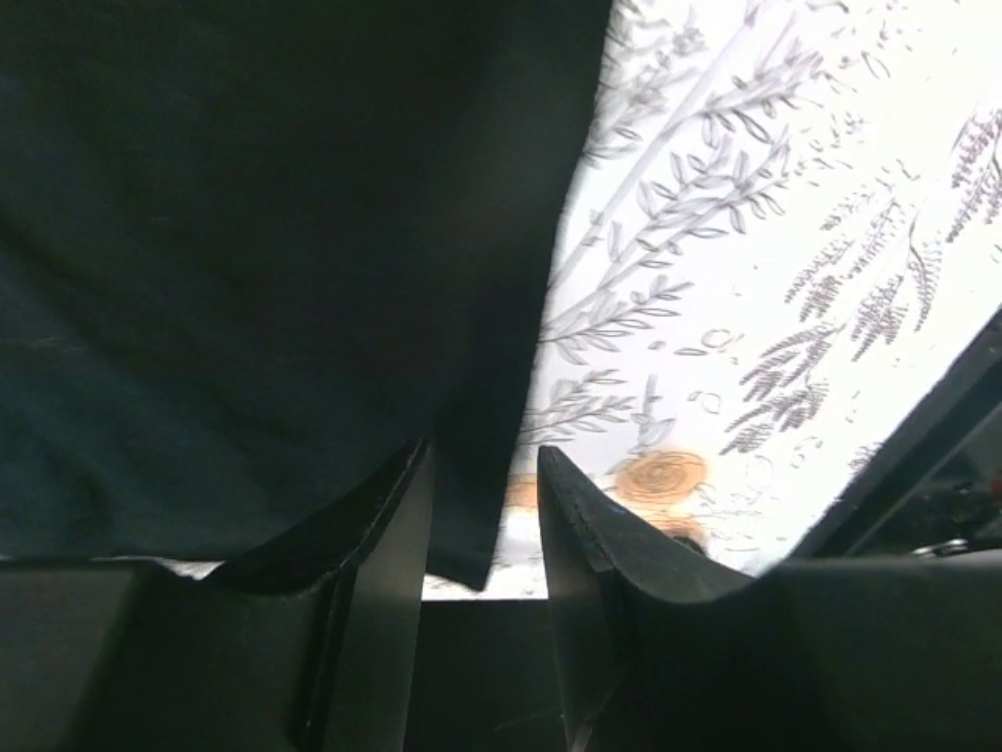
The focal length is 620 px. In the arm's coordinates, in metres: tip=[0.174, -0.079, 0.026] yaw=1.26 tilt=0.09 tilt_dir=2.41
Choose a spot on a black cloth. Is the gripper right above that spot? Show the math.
Black cloth: pixel (279, 210)
Spot straight below the gripper: (481, 420)
Error right in the image: about -0.036 m
Error up in the image: about 0.061 m
Image right, in the arm's axes = (cos(yaw), sin(yaw)) = (cos(1.26), sin(1.26)) = (0.306, 0.952)
Image up, in the arm's axes = (-sin(yaw), cos(yaw)) = (-0.952, 0.306)
Move = error right * image right + error up * image up = -0.036 * (0.306, 0.952) + 0.061 * (-0.952, 0.306) = (-0.069, -0.016) m
Goal = tip + move = (0.174, -0.079) + (-0.069, -0.016) = (0.105, -0.095) m
Length of the move = sqrt((-0.069)^2 + (-0.016)^2) = 0.071 m
Lined up (within 0.02 m)? 0.071 >= 0.02, so no
